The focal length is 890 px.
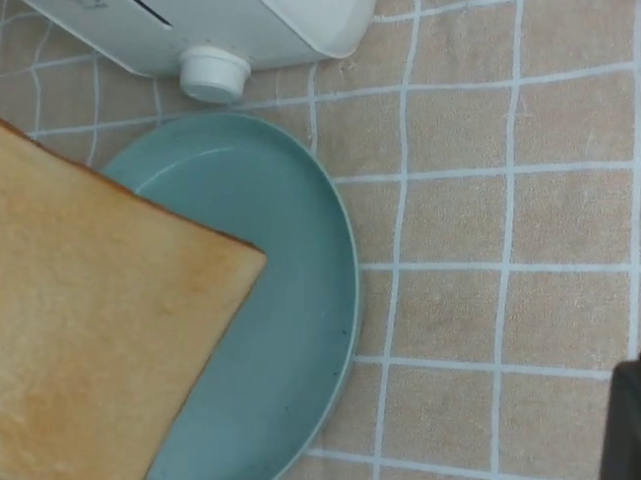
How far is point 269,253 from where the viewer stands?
15.90 inches

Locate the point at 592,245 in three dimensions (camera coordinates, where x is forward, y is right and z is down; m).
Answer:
(0.336, 0.102, 0.002)

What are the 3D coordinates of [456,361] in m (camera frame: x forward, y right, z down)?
(0.352, 0.053, 0.048)

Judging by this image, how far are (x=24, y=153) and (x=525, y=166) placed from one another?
191mm

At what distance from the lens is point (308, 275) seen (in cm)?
38.9

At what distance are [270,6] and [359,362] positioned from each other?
15.0 cm

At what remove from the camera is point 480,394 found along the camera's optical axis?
1.130 ft

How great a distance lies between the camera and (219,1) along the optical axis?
0.346m

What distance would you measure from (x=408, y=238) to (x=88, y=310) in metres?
0.141

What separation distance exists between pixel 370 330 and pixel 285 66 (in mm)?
138

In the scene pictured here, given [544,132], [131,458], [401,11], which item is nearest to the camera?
[131,458]

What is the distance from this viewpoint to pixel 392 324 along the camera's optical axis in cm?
37.1

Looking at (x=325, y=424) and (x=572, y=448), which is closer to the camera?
(x=572, y=448)

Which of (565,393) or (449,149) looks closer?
(565,393)

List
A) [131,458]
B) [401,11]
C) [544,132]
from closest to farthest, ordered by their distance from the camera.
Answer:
[131,458] < [544,132] < [401,11]

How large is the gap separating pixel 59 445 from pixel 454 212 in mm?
177

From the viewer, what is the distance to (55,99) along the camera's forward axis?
519 mm

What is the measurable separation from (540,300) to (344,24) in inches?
5.45

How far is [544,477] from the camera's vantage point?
0.324 meters

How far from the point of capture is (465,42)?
0.386 m

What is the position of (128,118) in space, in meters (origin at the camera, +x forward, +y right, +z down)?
(0.484, -0.104, -0.066)

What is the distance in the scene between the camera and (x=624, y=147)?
33.8 centimetres
